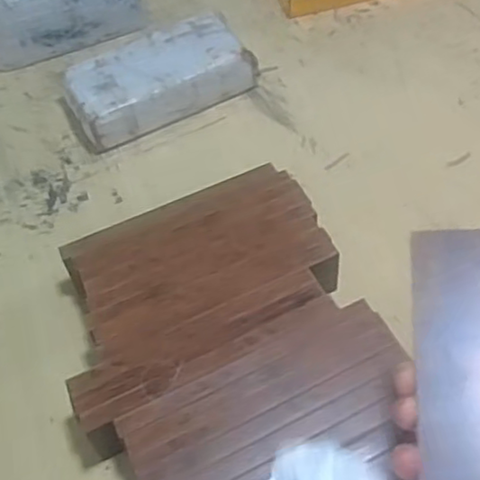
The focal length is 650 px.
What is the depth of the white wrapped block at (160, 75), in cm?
76.9
